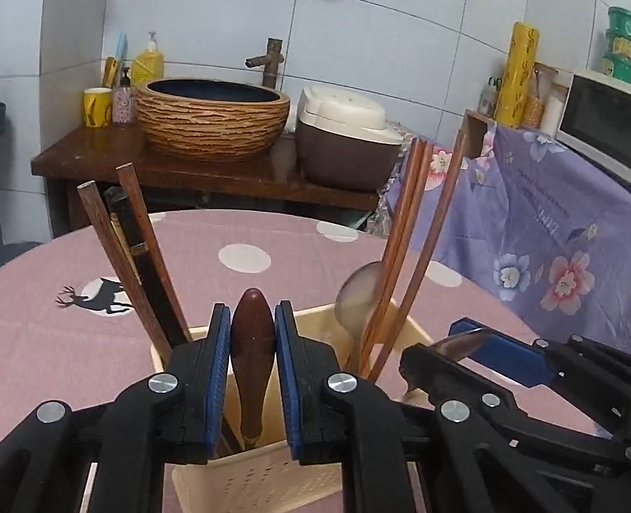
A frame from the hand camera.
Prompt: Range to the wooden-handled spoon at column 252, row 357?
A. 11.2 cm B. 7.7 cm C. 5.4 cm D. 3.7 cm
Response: A.

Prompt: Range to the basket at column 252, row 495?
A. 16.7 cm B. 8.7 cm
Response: A.

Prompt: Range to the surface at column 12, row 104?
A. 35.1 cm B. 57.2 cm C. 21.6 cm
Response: B.

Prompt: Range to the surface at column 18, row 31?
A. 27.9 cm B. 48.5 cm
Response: B.

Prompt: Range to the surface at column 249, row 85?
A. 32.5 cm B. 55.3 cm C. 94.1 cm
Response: C.

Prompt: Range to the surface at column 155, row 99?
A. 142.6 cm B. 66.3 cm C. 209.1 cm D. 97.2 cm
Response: B.

